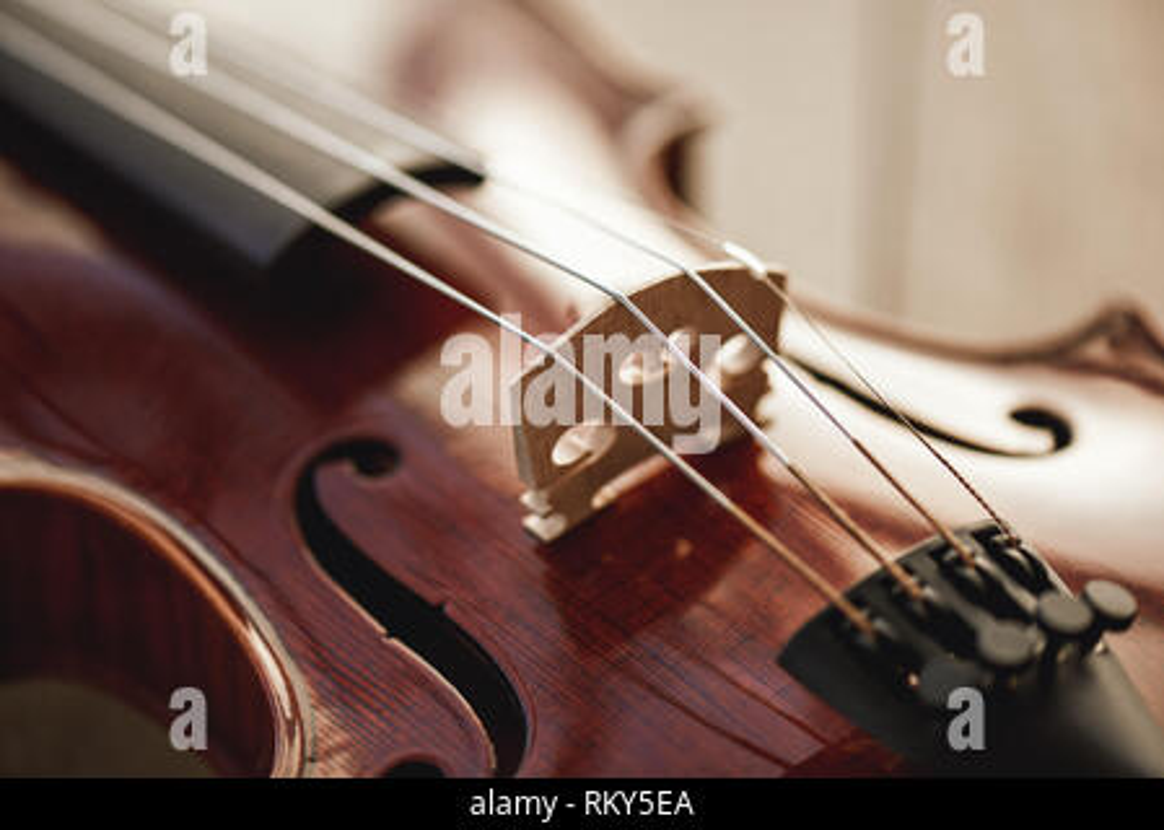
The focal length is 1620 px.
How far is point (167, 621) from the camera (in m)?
0.225
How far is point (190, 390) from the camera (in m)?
0.243
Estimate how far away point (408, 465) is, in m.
0.226
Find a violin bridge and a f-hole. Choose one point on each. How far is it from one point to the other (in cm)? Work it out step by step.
Violin bridge: pixel (644, 387), depth ≈ 20.5 cm
F-hole: pixel (410, 605), depth ≈ 20.7 cm
Offset across the image ≈ 4.1 cm
Depth offset = 20.7 - 20.5 = 0.2 cm
Distance = sqrt(offset across the image^2 + depth offset^2) = sqrt(4.1^2 + 0.2^2) = 4.1 cm
